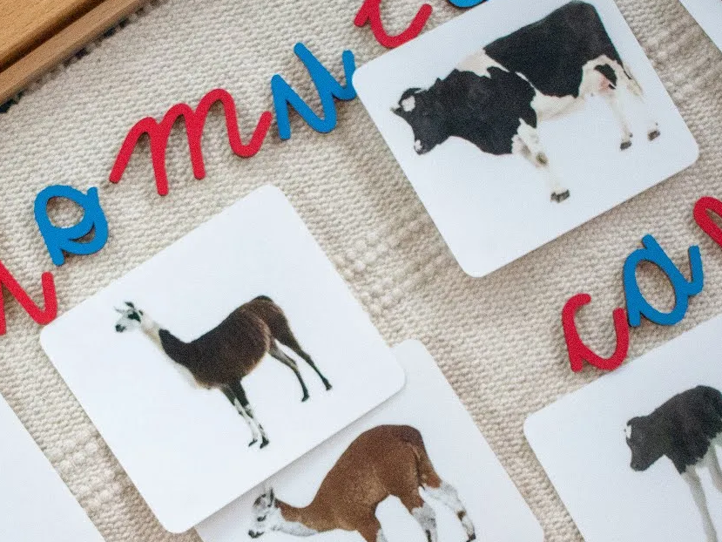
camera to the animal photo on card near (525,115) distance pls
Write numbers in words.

Forty-two centimetres.

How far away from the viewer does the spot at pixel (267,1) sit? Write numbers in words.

Forty-three centimetres.

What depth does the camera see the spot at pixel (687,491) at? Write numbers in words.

Forty-two centimetres.

